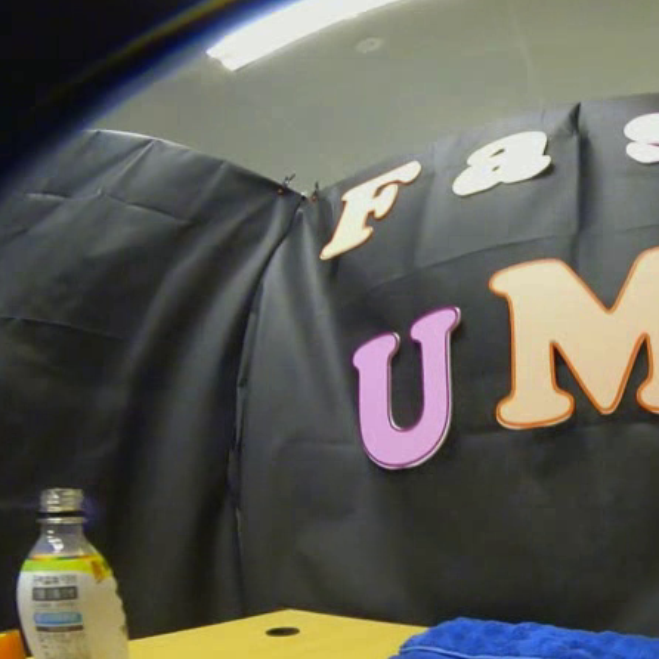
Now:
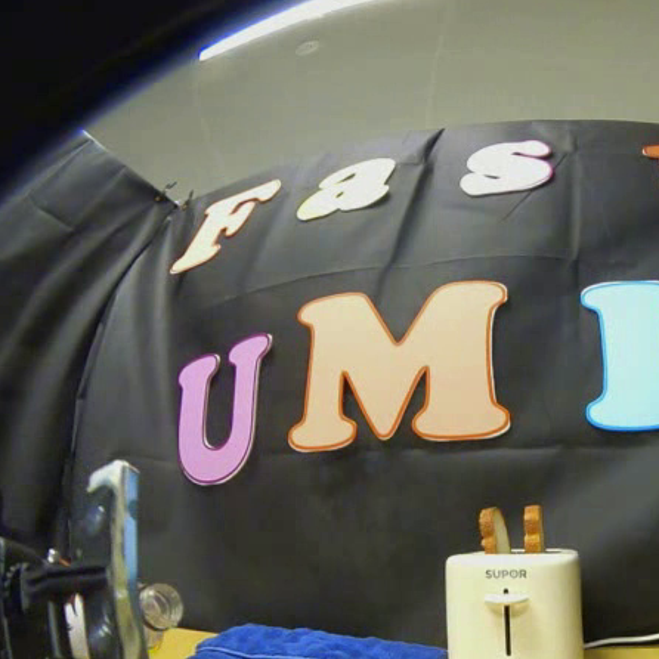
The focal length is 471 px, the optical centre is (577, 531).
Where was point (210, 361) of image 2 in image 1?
[389, 340]
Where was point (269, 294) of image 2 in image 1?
[446, 268]
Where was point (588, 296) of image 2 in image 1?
out of view
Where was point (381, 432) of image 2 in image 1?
[603, 405]
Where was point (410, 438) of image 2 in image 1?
[634, 411]
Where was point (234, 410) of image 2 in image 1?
[424, 388]
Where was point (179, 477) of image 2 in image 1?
[364, 462]
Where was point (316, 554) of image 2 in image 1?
[531, 539]
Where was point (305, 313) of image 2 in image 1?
[497, 283]
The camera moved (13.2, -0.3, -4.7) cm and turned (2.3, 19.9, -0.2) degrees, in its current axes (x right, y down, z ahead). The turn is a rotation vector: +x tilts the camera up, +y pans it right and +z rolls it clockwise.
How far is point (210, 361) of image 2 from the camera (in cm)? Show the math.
Match in image 1: (389, 340)
Lens distortion: too large to triangulate
Estimated depth: about 74.2 cm
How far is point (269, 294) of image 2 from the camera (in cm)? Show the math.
Match in image 1: (446, 268)
Lens distortion: too large to triangulate
Estimated depth: about 74.9 cm
